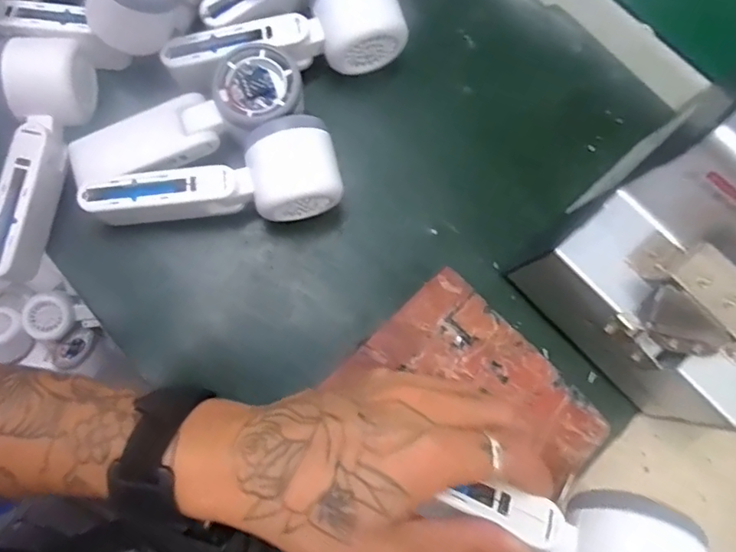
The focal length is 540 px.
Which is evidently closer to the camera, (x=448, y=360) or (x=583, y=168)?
(x=448, y=360)

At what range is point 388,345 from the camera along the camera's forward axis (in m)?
0.32

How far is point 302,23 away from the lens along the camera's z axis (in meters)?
0.35

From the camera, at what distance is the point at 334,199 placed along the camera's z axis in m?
0.35

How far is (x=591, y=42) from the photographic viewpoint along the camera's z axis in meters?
0.42

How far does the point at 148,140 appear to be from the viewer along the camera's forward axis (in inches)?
13.19

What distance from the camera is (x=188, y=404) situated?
26.8 cm

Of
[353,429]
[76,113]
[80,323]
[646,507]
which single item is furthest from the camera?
[80,323]

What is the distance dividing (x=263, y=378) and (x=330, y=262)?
91mm

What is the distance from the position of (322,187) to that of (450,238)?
0.331ft

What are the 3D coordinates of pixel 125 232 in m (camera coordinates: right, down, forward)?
(-0.172, -0.031, 0.360)

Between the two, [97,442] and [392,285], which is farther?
[392,285]

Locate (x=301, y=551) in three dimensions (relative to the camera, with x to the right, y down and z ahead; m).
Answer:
(-0.030, 0.119, 0.237)

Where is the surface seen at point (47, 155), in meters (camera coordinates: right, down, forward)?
(-0.214, -0.080, 0.328)

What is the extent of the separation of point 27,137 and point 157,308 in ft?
0.46

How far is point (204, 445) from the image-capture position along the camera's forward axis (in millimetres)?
246

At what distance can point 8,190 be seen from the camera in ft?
1.03

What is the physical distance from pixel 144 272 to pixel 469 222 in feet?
0.76

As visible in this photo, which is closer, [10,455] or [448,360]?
[10,455]

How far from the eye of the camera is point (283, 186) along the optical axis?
0.33 metres

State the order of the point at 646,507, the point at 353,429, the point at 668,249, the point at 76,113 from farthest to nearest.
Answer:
the point at 76,113 > the point at 668,249 > the point at 646,507 > the point at 353,429

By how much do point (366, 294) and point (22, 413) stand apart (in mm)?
217

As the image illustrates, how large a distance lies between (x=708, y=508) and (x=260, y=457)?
0.954 feet
